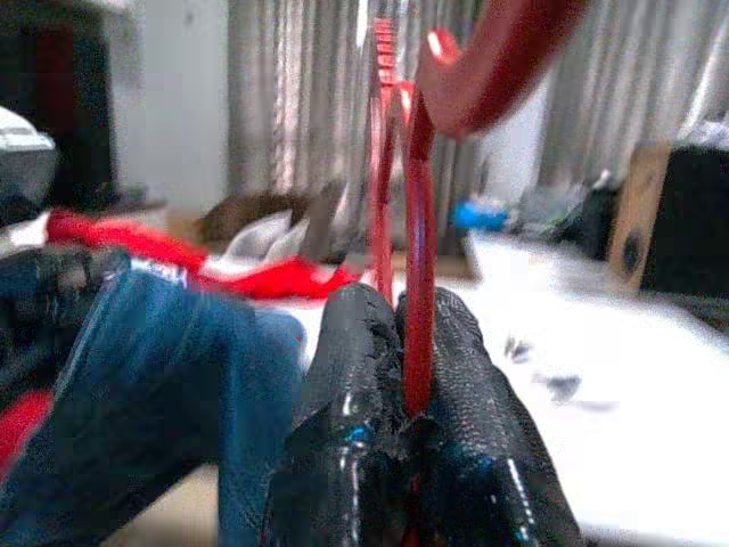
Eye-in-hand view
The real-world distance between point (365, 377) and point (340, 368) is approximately 0.4 centimeters.
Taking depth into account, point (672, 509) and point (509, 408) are 45.3 centimeters apart.
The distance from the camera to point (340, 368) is 6.3 centimeters.
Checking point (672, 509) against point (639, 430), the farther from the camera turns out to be point (639, 430).
